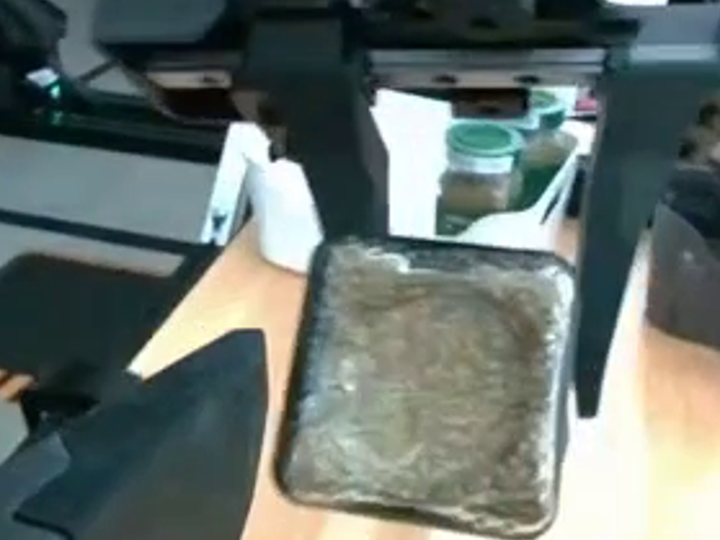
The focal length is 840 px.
Input: What's the z-distance of the point at x=638, y=499 from the camera? [centimetres] Digits only.
Output: 39.0
Input: depth check: the point at x=19, y=332 vs the point at x=303, y=489, which is farther
Output: point at x=19, y=332
Input: Depth of the point at x=390, y=427 from the viewer? [centimetres] Digits only.
Output: 12.0
Input: How far into the scene is the point at x=445, y=512, counting from the camera? [centimetres] Digits only.
Output: 11.6
Input: what is distance of the point at x=401, y=158 to the camera
[centimetres] Digits only.
Output: 55.4
